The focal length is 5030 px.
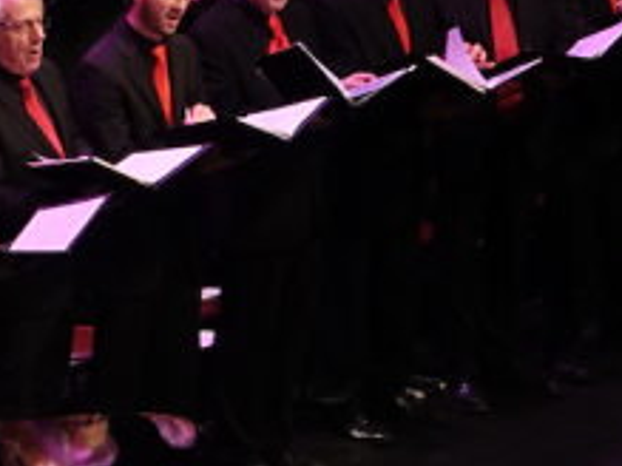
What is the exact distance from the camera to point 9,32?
41.5 ft

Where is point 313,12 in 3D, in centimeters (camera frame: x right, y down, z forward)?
(1, -64, 1470)

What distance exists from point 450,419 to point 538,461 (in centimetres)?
75

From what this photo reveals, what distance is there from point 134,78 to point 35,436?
3280mm

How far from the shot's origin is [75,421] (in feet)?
34.1

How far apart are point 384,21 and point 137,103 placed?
1450 millimetres

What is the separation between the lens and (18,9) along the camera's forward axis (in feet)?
41.4

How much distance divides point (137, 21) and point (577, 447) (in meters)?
2.09

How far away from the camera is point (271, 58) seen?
12849mm

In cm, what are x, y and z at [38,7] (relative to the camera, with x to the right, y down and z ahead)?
(-69, -57, 1268)

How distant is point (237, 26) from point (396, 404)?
153 centimetres

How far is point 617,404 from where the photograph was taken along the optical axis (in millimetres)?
15300

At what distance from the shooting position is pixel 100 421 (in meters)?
10.3

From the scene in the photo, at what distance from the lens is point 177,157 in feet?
39.7

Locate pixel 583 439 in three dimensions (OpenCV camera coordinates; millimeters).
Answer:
(798, 603, 14734)

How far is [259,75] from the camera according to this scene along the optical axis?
14.0 meters

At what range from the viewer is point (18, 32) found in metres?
12.7
